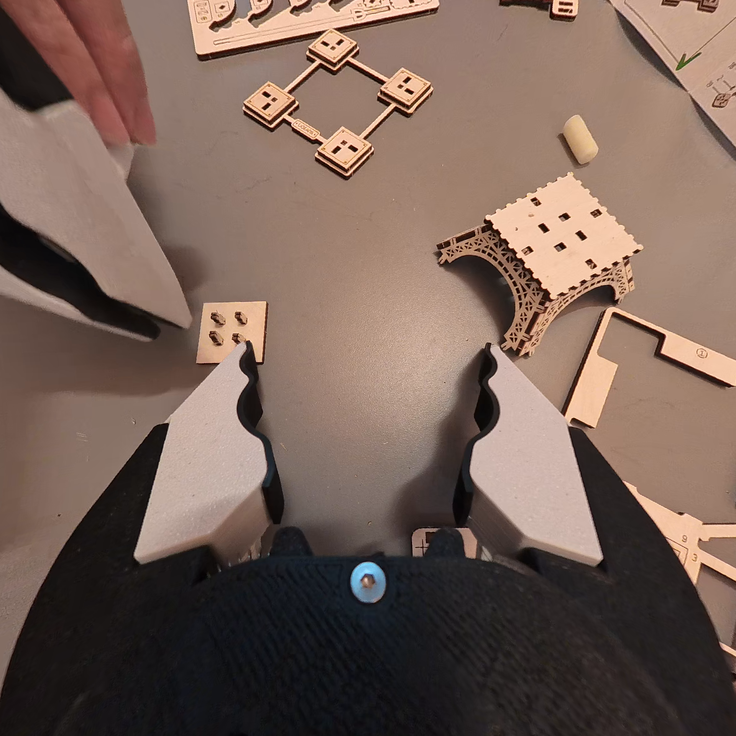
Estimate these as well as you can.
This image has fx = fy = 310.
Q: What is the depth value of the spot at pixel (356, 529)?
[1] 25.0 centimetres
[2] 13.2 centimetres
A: [2]
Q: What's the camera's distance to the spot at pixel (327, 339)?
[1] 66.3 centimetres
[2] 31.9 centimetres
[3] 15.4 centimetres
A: [3]
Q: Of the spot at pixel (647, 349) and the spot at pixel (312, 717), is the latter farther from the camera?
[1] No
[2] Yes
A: [1]
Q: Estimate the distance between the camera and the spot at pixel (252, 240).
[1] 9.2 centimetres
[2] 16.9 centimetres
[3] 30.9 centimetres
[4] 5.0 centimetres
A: [2]
